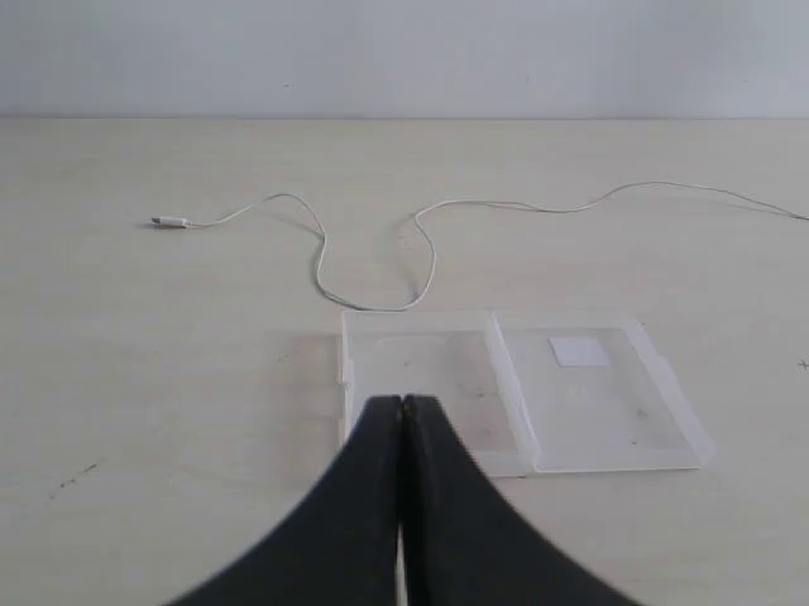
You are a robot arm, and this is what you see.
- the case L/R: right
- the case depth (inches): 14.3
